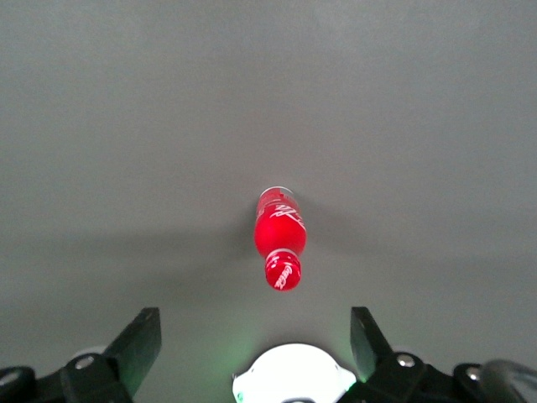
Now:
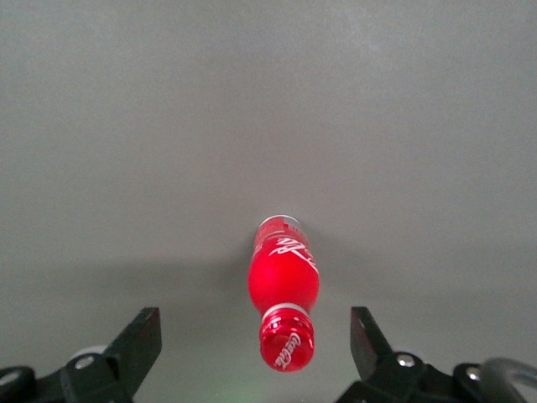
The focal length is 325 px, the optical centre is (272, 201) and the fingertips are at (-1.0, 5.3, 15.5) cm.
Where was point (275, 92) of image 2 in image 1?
[273, 87]
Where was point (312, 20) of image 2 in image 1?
[303, 27]
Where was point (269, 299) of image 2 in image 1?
[271, 246]
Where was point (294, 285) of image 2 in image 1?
[287, 237]
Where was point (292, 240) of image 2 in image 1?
[286, 206]
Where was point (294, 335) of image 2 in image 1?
[287, 267]
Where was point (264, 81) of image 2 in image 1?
[264, 78]
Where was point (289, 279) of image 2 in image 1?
[284, 233]
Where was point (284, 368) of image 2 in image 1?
[281, 288]
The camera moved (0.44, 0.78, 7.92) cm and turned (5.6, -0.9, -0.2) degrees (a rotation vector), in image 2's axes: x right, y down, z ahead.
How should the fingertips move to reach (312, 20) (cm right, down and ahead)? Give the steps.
Same point in image 1: (303, 27)
Lens distortion: small
Corrected for the turn = (303, 27) rotated by (-5.6, 0.9, 0.2) degrees = (307, 66)
Parallax in y = 66 - 20 = 46 px
Pixels from centre = 66 - 201 = -135 px
Depth = (focal length · move down - pixels from centre · move ahead) / parallax = (325 · 0.78 - (-135) · 7.92) / 46 = (253.5 - (-1069.2)) / 46 = 1322.7 / 46 = 28.8 cm
Right of the camera ≈ 3.6 cm
Down from the camera ≈ -16.3 cm
From the fingertips = (right, down, depth) - fingertips = (3.6, -16.3, 28.8) - (-1.0, 5.3, 15.5) = (4.6, -21.6, 13.3) cm
If I closed now, would that point be between the fingertips? no
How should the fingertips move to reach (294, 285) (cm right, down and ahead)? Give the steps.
Same point in image 1: (287, 237)
Lens distortion: small
Corrected for the turn = (287, 237) rotated by (-5.6, 0.9, 0.2) degrees = (292, 270)
Parallax in y = 270 - 285 = -15 px
Pixels from centre = 270 - 201 = 69 px
Depth = (focal length · move down - pixels from centre · move ahead) / parallax = (325 · 0.78 - 69 · 7.92) / (-15) = (253.5 - 546.48) / (-15) = -292.98 / (-15) = 19.5 cm
Right of the camera = (x - centre x) · depth / focal length = (294 - 272) · 19.5 / 325 = 1.3 cm
Down from the camera = (y - centre y) · depth / focal length = (285 - 201) · 19.5 / 325 = 5.0 cm
From the fingertips = (right, down, depth) - fingertips = (1.3, 5.0, 19.5) - (-1.0, 5.3, 15.5) = (2.3, -0.3, 4.0) cm
If I closed now, would that point be between the fingertips? no
